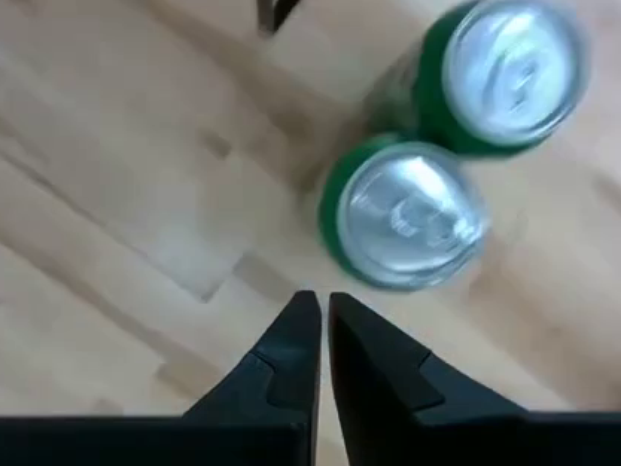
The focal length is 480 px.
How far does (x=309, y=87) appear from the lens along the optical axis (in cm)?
29.3

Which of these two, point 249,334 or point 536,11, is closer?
point 536,11

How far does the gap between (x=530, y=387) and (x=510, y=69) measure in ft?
0.761

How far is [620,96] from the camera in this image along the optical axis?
1.021 feet

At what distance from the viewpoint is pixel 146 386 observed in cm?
30.3

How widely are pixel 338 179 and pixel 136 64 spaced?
169 mm

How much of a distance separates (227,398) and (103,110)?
26.7 cm

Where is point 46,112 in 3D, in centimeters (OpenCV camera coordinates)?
(-15.8, -7.2, 28.0)

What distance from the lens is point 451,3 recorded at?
0.296 meters

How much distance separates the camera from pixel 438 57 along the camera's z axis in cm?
18.2

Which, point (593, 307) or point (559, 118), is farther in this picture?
point (593, 307)

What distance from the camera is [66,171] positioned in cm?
28.4

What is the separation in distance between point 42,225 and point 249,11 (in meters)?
0.180

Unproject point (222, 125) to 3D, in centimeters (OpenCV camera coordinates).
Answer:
(-5.4, -6.5, 29.1)

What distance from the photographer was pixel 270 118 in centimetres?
29.3

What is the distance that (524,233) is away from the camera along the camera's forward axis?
31.6 cm

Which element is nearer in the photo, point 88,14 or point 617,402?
point 88,14

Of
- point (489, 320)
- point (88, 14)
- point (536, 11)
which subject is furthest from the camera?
point (489, 320)

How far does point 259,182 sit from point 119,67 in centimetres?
10.7

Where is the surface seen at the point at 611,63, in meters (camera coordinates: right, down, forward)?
(0.188, -0.106, 0.308)

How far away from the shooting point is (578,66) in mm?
185

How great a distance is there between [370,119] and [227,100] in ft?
0.288

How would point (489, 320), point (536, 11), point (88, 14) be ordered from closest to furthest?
point (536, 11) < point (88, 14) < point (489, 320)
